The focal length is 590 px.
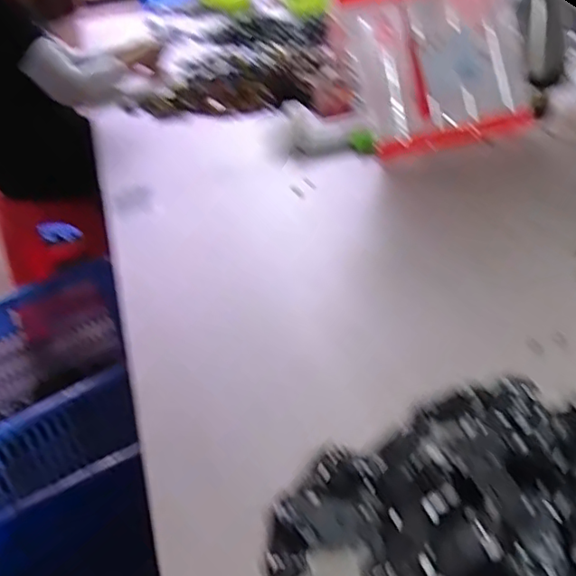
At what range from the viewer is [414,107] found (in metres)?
0.974

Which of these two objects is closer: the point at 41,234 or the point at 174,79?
the point at 174,79

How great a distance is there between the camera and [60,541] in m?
0.920

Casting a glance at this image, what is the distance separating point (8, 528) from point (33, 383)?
26.77 inches

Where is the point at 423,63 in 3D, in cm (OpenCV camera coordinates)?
(22.4, -37.0, 97.1)

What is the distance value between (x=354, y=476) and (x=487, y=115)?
77.5 cm

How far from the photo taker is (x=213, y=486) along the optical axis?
762 mm

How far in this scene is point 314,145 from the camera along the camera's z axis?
1.073 m

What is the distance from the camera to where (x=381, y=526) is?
412 millimetres

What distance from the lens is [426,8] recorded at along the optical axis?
3.154 ft

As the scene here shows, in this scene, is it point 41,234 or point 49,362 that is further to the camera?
point 41,234

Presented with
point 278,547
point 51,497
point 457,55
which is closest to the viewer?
point 278,547

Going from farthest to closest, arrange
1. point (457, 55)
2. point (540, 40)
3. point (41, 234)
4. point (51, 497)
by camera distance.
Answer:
1. point (41, 234)
2. point (540, 40)
3. point (457, 55)
4. point (51, 497)

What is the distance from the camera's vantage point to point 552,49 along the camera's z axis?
3.914ft

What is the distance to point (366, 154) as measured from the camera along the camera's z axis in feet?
3.441

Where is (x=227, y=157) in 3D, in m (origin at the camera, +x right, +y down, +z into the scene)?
(-0.107, -0.230, 1.044)

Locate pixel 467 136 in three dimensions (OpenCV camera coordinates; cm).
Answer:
(29.8, -25.1, 97.8)

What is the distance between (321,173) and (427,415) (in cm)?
58.4

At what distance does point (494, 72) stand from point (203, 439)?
763mm

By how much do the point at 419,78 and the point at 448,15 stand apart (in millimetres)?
117

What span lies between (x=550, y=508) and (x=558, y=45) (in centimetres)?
110.0

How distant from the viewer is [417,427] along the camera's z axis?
18.86 inches
